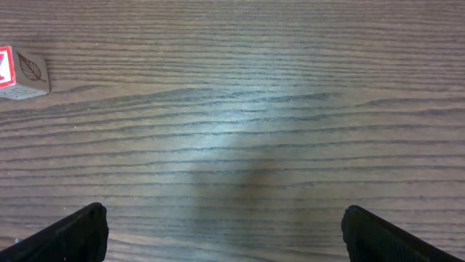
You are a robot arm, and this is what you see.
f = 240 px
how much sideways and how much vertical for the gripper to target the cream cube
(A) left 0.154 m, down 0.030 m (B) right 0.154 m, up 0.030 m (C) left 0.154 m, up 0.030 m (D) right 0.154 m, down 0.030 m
C
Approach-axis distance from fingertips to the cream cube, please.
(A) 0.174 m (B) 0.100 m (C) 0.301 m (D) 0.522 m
B
